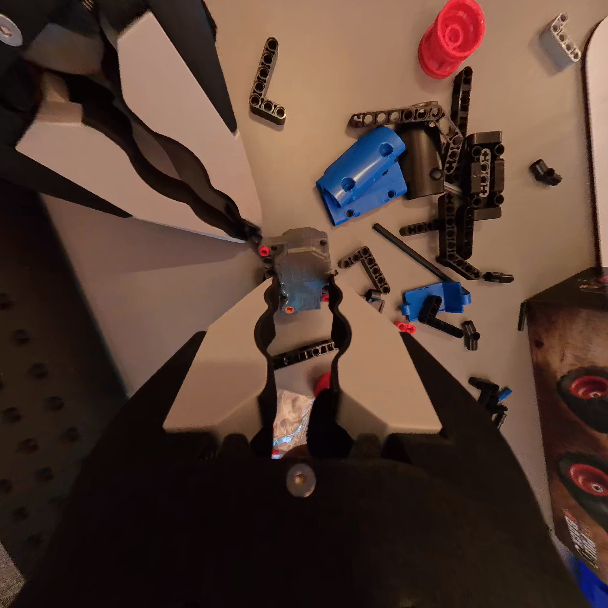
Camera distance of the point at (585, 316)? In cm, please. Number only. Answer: 17.4
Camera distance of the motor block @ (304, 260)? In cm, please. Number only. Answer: 13.8
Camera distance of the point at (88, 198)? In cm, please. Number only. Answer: 10.7
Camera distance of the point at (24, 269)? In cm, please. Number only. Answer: 14.3
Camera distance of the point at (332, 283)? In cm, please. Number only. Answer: 12.5
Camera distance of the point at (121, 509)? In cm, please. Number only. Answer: 4.8
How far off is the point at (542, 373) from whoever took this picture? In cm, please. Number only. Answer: 21.8
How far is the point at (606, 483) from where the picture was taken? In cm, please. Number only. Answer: 19.4
